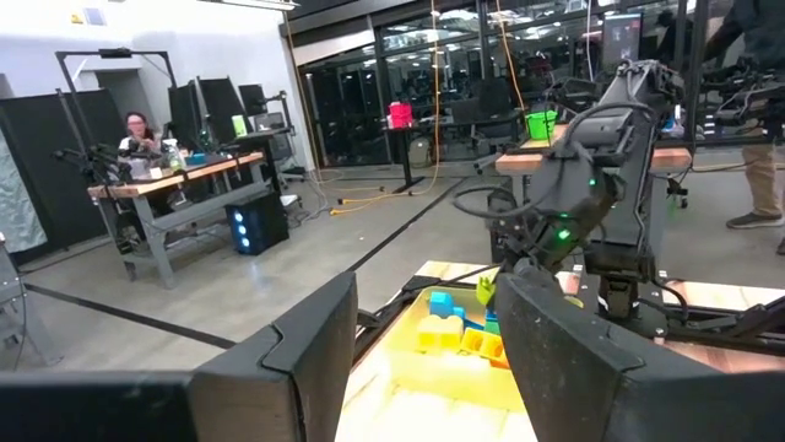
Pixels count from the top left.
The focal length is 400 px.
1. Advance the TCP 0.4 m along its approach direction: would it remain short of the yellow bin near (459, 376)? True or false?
false
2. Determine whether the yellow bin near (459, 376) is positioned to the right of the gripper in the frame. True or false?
true
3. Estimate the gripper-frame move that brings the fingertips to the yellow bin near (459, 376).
right: 0.071 m / down: 0.301 m / forward: 0.316 m
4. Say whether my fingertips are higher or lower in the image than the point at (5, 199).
lower
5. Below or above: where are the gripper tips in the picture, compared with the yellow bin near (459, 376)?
above
